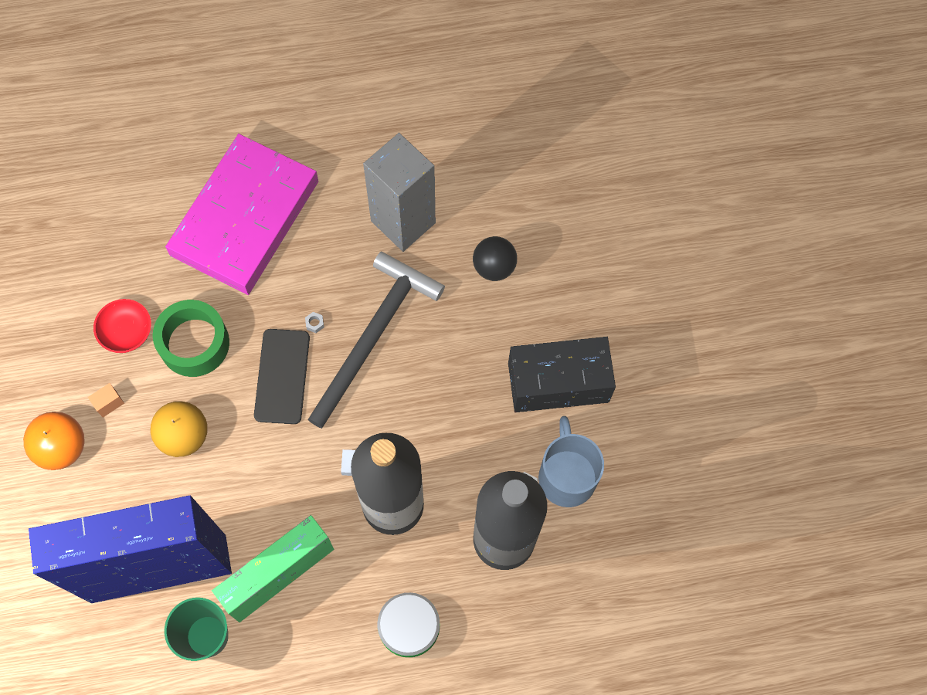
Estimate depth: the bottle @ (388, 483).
approx. 1.59 m
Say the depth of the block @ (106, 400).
approx. 1.85 m
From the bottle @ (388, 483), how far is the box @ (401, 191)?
approx. 0.43 m
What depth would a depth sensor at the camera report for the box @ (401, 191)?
approx. 1.78 m
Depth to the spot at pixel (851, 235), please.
approx. 1.99 m
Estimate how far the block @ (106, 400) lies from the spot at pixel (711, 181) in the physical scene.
approx. 0.97 m
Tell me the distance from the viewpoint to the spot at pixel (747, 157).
approx. 2.03 m
